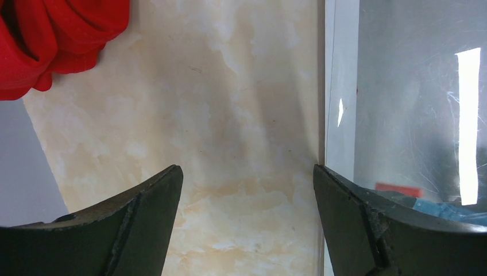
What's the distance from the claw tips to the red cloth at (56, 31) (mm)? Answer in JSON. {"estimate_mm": 122}
